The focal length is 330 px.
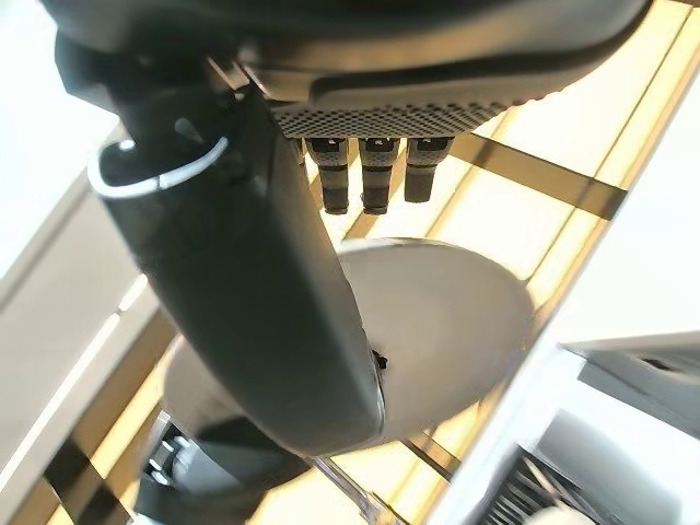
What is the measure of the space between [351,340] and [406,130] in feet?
0.174

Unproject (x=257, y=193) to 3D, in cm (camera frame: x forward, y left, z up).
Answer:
(5.3, 1.5, 1.3)

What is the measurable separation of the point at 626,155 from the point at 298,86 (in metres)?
0.997

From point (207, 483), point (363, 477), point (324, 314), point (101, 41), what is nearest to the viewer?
point (101, 41)

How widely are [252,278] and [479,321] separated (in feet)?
0.651

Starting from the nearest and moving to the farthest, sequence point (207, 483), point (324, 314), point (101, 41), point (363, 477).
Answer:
point (101, 41) < point (324, 314) < point (207, 483) < point (363, 477)

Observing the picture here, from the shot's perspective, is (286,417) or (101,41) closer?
(101,41)

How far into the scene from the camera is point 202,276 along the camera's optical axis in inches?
2.32

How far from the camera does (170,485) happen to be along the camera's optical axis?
207 mm

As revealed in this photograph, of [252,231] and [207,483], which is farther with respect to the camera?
[207,483]

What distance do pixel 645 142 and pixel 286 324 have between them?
1.032m

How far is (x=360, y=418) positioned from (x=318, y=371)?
2.6cm

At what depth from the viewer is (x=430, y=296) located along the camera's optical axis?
20.7 cm

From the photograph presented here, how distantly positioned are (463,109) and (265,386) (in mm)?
73

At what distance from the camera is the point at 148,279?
60 millimetres

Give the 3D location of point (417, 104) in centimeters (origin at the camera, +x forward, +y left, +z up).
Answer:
(6.5, -1.3, 3.3)

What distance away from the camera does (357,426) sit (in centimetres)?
9.5

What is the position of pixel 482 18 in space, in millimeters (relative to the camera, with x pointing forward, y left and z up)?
(43, -17, 33)

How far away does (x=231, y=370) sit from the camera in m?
0.072

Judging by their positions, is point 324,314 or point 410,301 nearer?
point 324,314

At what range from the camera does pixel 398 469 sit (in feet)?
2.427

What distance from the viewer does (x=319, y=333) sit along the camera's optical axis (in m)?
0.073

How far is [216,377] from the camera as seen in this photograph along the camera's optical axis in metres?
0.076
